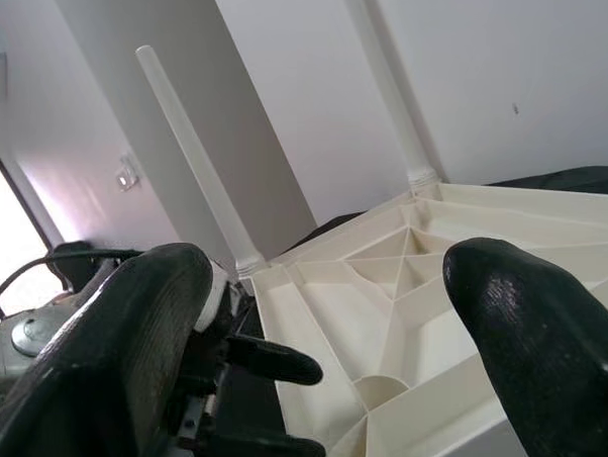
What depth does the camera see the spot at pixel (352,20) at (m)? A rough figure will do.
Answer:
0.66 m.
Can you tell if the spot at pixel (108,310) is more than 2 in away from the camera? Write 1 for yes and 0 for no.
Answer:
1
